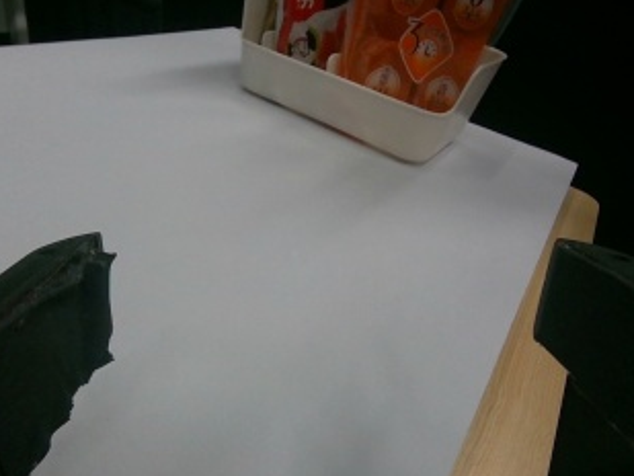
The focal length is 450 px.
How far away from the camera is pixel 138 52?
48.2cm

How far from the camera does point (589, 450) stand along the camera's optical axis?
0.08 m

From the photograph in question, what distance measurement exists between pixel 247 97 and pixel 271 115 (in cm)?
4.6

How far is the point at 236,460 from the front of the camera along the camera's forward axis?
0.16m

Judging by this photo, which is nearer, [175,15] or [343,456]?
[343,456]

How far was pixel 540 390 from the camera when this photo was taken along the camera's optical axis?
0.740ft

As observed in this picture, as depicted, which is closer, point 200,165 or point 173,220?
point 173,220

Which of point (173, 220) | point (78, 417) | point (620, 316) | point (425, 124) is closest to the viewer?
point (620, 316)

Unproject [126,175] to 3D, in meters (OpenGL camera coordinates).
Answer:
(-0.126, 0.041, -0.284)

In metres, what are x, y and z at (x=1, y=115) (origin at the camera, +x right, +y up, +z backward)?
(-0.231, 0.089, -0.306)

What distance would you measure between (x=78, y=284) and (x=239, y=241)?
0.18m

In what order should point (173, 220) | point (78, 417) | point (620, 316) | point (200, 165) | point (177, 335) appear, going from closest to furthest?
point (620, 316) → point (78, 417) → point (177, 335) → point (173, 220) → point (200, 165)

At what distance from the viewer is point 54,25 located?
2063mm

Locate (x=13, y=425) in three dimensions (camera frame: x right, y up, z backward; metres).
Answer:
(-0.043, -0.027, -0.060)

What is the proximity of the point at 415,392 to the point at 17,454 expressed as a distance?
172 millimetres

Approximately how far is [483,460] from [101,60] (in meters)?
0.47

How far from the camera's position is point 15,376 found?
0.06 meters

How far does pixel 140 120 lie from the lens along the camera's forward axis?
35.3 cm

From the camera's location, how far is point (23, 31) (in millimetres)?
1512

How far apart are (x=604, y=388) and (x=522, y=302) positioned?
8.51 inches

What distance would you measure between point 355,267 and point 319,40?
0.26 metres

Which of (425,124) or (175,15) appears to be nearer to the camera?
(425,124)

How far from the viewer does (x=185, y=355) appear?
186 millimetres
